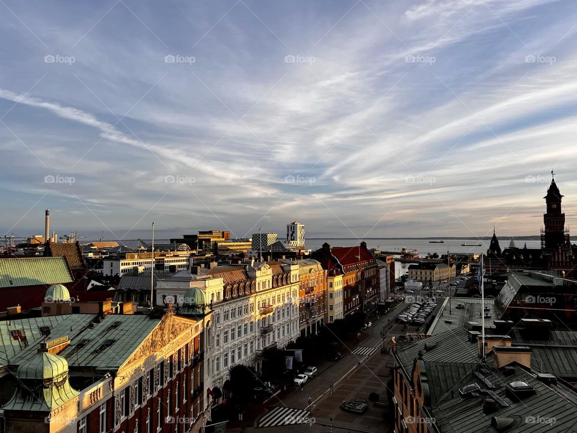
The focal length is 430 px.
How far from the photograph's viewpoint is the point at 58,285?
37.4 meters

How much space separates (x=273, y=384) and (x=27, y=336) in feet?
121

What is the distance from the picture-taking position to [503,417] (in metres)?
17.9

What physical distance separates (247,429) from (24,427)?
31.2 metres

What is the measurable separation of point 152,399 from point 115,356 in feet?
16.2

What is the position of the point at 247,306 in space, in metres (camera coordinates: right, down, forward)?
(-5.51, 12.02, 57.59)

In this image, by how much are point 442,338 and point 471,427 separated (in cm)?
1515

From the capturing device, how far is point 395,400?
117ft

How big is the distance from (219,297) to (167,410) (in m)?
21.4

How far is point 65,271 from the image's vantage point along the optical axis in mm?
65938

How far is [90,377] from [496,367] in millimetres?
21785

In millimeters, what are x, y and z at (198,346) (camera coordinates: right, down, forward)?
(-7859, 11380, 37656)

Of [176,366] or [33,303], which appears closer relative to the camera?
[176,366]

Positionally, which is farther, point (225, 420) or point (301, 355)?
point (301, 355)

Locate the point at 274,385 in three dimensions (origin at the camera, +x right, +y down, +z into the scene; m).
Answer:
(-1.77, 22.10, 56.44)

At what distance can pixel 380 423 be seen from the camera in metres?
44.8

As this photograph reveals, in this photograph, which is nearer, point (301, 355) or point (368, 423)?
point (368, 423)

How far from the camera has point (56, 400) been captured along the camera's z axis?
54.6 feet

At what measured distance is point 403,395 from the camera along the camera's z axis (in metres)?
30.9

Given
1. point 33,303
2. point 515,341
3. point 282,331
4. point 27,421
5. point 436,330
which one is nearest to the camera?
point 27,421

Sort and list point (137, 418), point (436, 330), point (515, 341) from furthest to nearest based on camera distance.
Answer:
point (436, 330) > point (515, 341) > point (137, 418)

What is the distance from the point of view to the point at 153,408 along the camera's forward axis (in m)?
26.9

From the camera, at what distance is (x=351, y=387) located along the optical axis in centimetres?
5550
